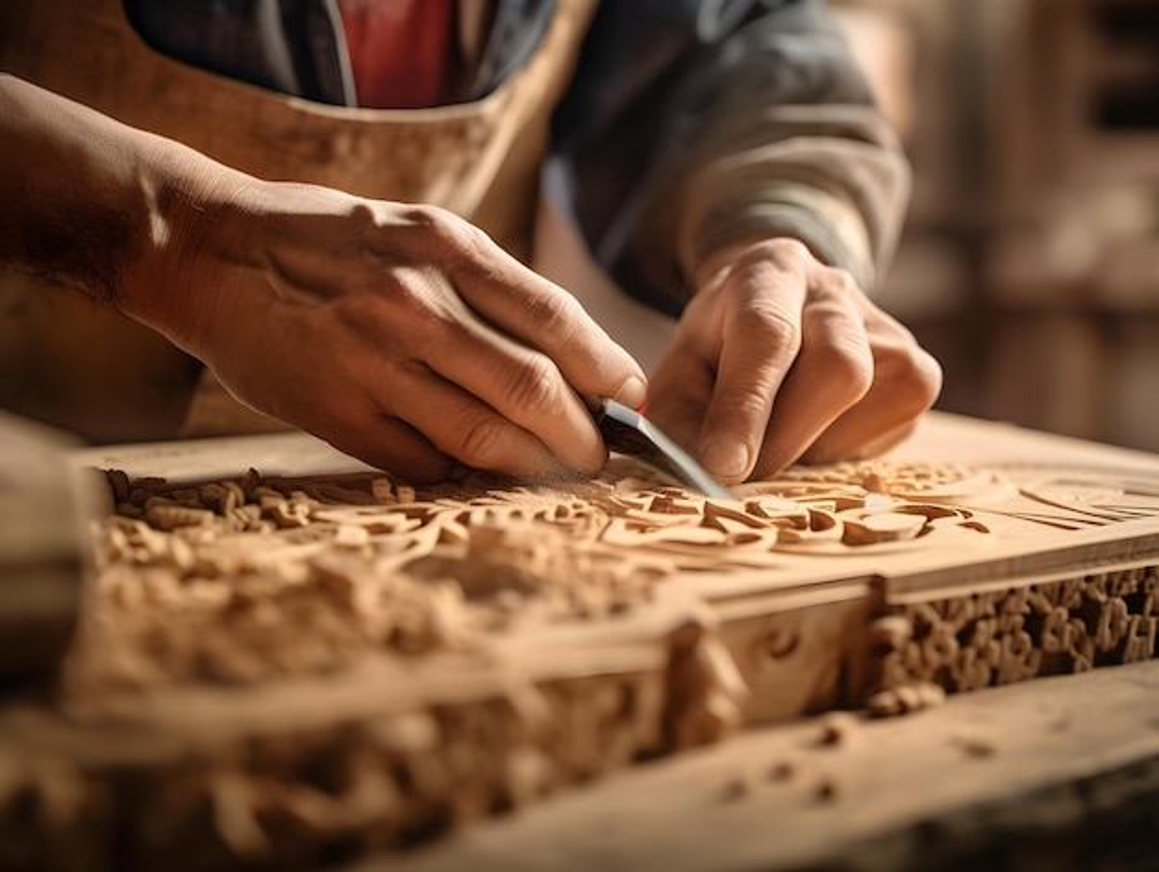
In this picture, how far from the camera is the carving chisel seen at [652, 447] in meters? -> 0.572
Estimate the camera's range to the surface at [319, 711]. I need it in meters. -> 0.399
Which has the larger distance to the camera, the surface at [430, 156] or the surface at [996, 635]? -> surface at [430, 156]
